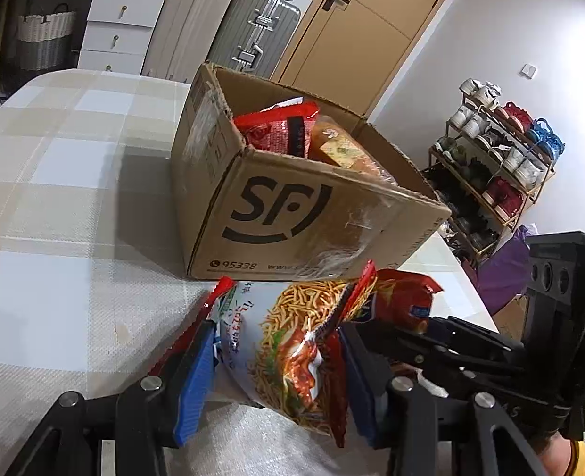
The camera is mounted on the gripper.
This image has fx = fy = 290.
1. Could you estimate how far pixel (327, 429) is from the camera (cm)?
about 9.7 cm
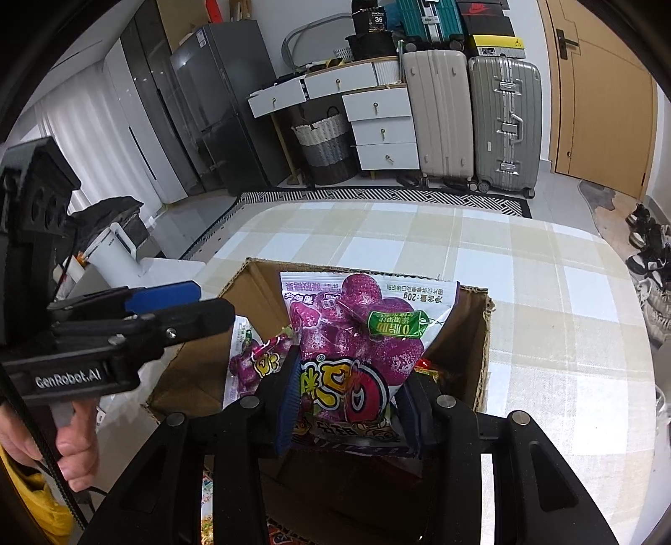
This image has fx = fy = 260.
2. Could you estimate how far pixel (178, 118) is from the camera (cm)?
about 145.5 cm
